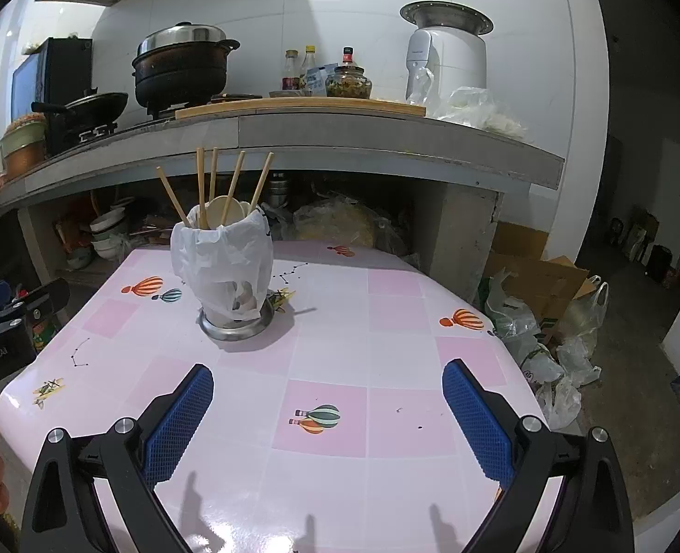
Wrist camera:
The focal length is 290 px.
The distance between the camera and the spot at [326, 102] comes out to 0.40 m.
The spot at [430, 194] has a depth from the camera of 0.62 m.
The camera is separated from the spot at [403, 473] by 0.23 m.
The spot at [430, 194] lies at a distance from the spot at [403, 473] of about 0.56 m.
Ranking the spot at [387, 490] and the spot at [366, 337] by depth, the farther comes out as the spot at [366, 337].
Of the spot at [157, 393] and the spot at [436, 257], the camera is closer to the spot at [157, 393].
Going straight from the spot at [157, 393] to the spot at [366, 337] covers 0.30 m.
